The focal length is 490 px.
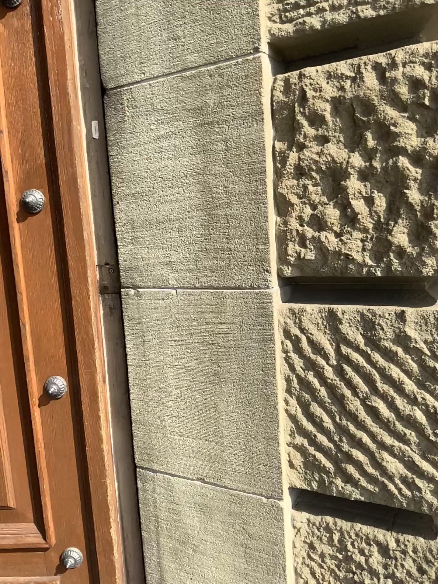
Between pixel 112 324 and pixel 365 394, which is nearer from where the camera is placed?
pixel 365 394

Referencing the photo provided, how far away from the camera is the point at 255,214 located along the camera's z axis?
1098mm

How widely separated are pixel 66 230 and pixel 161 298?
0.32 metres

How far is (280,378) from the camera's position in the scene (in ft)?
3.74

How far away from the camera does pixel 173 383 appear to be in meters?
1.27

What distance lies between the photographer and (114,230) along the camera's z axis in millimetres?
1318

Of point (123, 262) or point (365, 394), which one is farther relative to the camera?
point (123, 262)

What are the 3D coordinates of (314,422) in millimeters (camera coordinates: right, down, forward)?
(222, 313, 1117)

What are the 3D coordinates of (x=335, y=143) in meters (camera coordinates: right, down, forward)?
(0.24, -0.30, 1.01)

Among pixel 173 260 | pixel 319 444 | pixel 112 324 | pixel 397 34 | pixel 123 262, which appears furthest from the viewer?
pixel 112 324

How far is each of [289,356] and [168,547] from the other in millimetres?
679

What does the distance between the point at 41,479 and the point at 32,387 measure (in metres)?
0.27

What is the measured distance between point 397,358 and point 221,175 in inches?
21.8

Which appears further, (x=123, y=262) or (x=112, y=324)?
(x=112, y=324)

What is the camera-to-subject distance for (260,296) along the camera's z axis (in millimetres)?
1122

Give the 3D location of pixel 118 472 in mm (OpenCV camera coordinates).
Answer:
(-290, 544, 1422)

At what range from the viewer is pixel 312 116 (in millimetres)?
1033

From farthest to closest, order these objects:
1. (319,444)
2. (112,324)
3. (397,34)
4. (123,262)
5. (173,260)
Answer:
(112,324) > (123,262) > (173,260) > (319,444) > (397,34)

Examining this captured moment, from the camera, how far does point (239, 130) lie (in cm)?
109

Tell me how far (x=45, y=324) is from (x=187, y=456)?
53 cm

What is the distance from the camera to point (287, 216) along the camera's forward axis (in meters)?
1.08

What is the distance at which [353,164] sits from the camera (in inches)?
39.5

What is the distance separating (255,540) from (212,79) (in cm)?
111
